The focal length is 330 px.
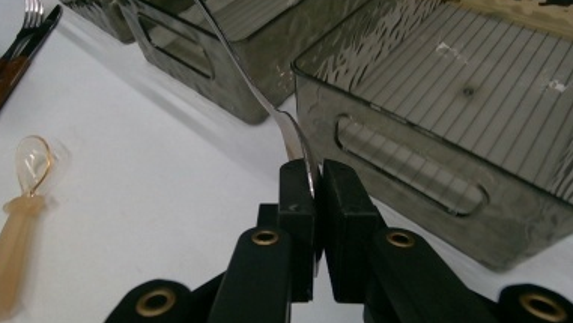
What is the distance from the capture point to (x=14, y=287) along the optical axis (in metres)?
0.192

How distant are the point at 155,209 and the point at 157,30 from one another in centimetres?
14.7

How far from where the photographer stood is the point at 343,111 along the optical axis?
177mm

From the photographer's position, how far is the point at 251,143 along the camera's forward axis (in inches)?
9.75

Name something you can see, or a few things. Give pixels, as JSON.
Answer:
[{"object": "thin metal utensil", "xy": [253, 86]}]

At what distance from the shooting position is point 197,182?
9.08 inches

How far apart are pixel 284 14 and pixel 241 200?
126 millimetres

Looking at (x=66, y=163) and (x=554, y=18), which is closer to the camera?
(x=66, y=163)

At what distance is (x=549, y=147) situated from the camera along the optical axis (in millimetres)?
229

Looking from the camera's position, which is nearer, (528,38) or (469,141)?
(469,141)

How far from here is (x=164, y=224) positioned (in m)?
0.214

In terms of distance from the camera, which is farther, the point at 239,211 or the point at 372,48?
the point at 372,48

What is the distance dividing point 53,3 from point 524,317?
519 millimetres

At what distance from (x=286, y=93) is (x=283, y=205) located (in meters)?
0.199

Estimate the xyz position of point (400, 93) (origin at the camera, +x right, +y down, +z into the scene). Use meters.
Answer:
(0.093, -0.055, 0.268)

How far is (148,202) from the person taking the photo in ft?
0.735

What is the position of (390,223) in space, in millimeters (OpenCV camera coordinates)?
(64, 38, 205)

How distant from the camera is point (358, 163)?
0.200 meters
